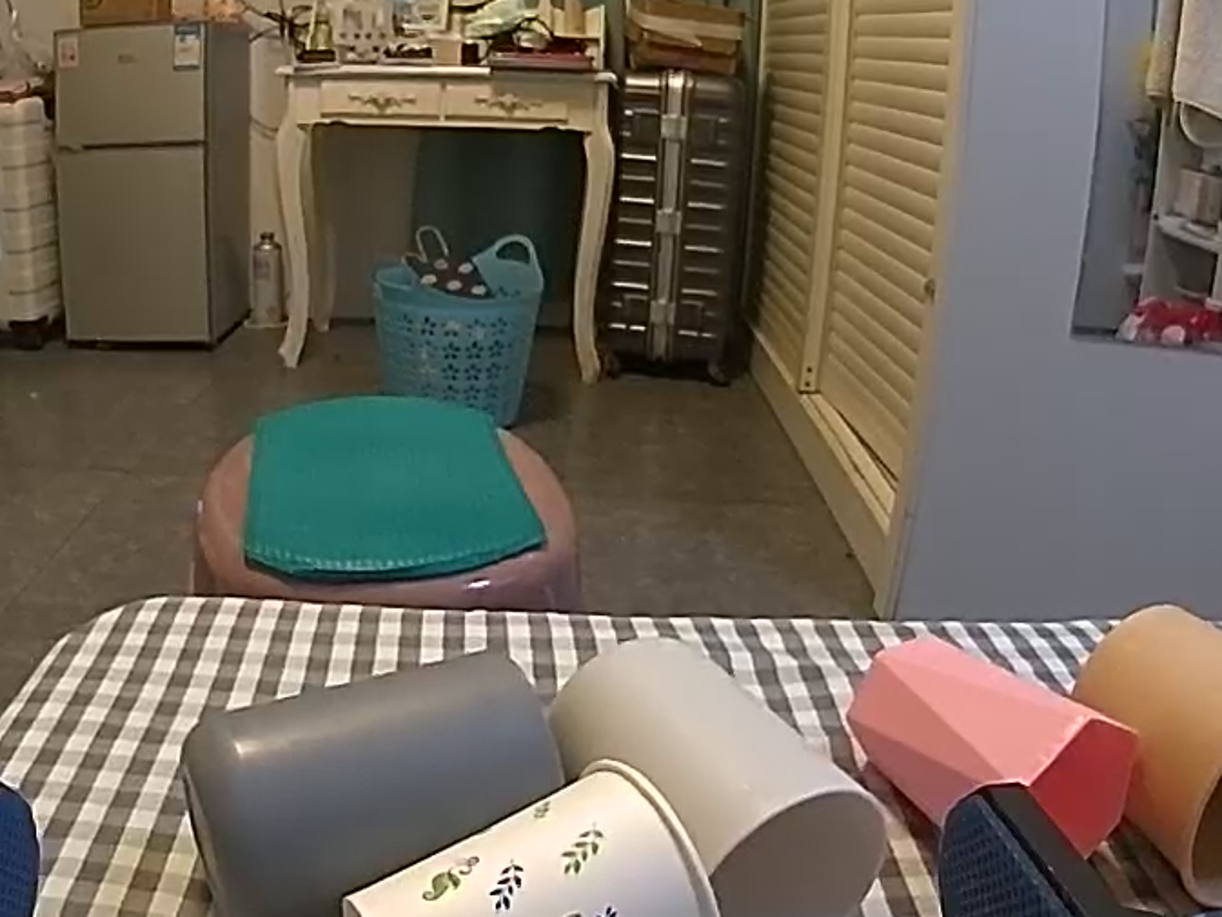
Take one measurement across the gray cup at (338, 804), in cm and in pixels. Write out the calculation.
True size ≈ 10.5 cm
Endpoints: (196, 838), (556, 752)
Apparent size = √((556 - 196)² + (838 - 752)²) = 370 px
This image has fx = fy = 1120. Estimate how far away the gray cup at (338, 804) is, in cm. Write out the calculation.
Depth = focal length · true size / apparent size = 1120 · 10.5 / 370 = 31.8 cm
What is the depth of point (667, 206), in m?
2.396
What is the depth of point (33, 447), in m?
2.060
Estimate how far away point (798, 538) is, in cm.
179.4
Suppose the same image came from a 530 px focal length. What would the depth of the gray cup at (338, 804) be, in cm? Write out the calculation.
Depth = focal length · true size / apparent size = 530 · 10.5 / 370 = 15.0 cm
